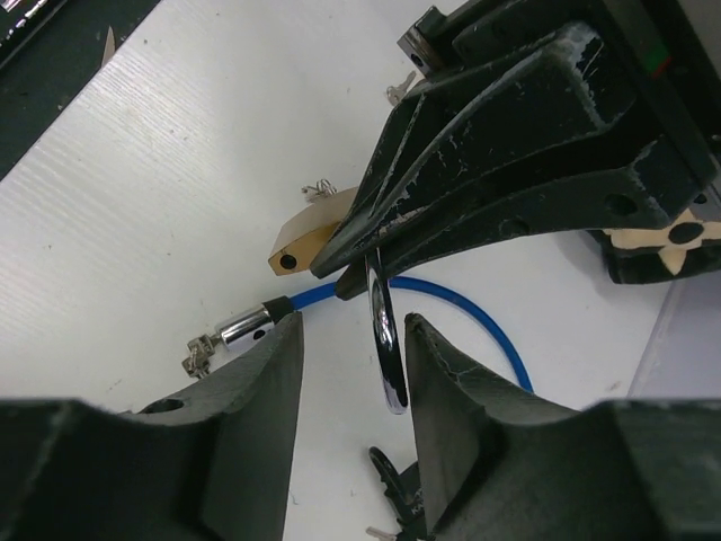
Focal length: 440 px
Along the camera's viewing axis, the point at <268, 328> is 13.5 inches out.
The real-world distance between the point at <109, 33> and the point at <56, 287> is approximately 7.4 inches.
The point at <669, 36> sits 3.6 inches from the camera.
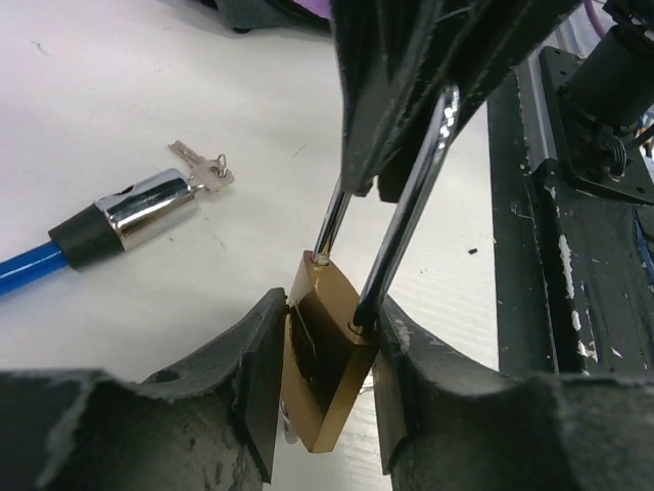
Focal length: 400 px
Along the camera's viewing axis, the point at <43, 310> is 6.4 inches out.
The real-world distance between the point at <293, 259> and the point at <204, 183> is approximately 2.3 inches.
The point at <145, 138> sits 9.0 inches from the camera.
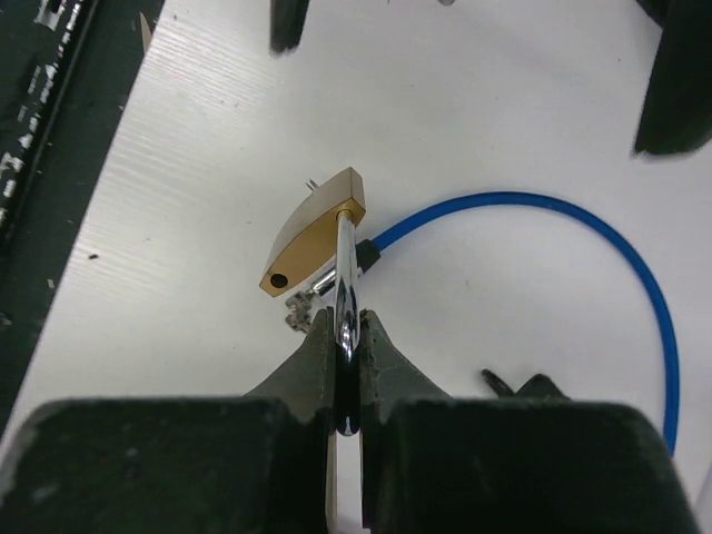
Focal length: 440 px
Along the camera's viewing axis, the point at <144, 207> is 12.4 inches out.
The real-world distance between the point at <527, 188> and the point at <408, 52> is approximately 6.3 inches.
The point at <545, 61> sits 15.4 inches from the camera.
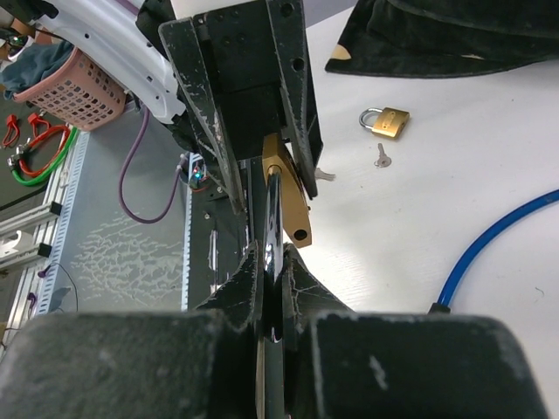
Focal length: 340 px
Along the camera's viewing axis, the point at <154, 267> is 24.0 inches out.
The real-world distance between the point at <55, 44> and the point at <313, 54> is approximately 25.6 inches.
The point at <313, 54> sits 26.4 inches from the camera.
